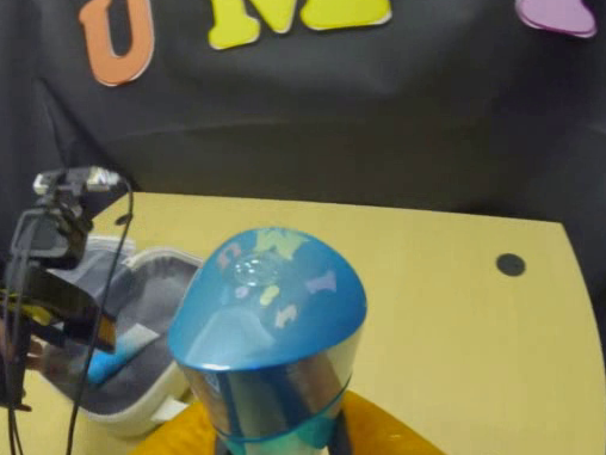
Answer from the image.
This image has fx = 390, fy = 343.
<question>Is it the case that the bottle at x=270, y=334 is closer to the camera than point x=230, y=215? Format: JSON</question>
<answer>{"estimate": true}</answer>
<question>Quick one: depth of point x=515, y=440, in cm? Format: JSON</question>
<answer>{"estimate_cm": 30.8}</answer>
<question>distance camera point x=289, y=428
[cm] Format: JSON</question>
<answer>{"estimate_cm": 8.6}</answer>
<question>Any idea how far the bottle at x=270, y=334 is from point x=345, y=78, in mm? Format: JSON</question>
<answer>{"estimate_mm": 680}</answer>
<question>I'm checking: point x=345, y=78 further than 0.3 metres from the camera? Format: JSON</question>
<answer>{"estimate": true}</answer>
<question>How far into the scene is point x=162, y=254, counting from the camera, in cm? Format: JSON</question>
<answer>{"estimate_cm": 60.5}</answer>
